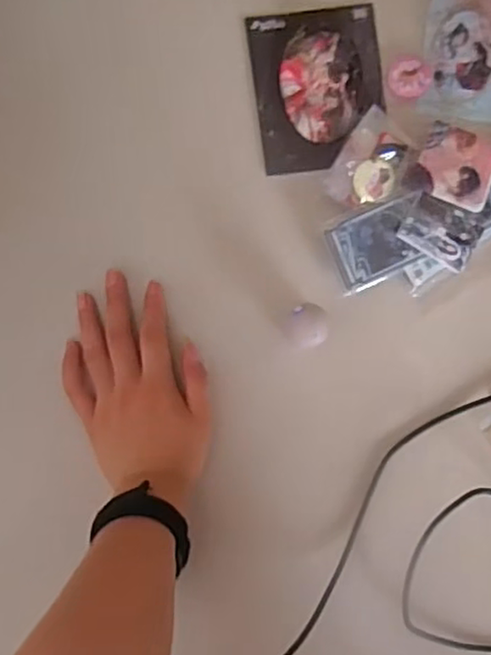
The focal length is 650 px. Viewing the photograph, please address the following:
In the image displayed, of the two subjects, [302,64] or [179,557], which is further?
[302,64]

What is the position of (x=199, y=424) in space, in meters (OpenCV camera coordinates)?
(-0.033, 0.072, 0.480)

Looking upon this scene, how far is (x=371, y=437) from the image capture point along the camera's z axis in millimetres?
506

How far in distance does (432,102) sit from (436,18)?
6.3 cm

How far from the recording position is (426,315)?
0.508m

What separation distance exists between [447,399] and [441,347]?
4.1cm

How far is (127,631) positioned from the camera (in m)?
0.316

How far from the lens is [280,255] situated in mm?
510

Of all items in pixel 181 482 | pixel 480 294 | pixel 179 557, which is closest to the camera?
pixel 179 557

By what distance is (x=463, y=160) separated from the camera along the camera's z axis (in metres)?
0.486

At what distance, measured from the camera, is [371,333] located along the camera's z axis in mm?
509

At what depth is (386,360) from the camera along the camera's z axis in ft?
1.667

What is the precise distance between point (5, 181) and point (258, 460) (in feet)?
1.479

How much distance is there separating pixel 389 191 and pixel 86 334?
25.1cm

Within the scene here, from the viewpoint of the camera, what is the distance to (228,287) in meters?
0.514

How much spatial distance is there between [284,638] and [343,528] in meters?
0.093

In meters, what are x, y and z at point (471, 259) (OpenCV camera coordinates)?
(0.180, -0.054, 0.513)

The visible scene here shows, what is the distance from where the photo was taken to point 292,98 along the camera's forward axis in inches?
19.73

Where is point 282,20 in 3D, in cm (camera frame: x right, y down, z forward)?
(2.9, -23.2, 51.2)

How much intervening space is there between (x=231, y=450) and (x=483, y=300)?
0.233m

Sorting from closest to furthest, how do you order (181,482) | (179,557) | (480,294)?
1. (179,557)
2. (181,482)
3. (480,294)

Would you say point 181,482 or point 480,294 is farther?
point 480,294
